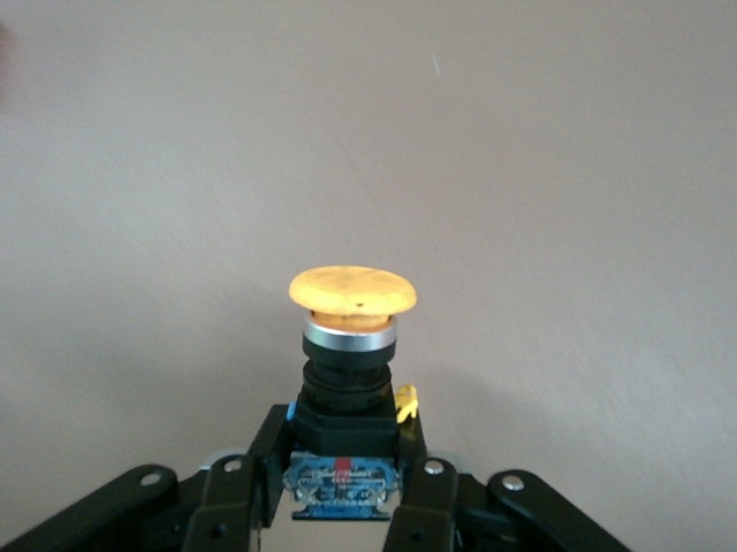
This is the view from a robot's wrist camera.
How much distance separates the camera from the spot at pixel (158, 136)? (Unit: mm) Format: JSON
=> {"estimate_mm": 281}
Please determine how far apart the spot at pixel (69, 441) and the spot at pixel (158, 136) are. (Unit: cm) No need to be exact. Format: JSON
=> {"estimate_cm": 19}
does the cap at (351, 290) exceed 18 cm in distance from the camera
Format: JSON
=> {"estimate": false}
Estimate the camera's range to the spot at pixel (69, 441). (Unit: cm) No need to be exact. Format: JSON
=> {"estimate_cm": 25}
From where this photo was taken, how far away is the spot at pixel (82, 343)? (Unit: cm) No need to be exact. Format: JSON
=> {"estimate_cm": 26}
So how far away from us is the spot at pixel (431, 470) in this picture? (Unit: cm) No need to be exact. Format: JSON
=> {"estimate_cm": 12}
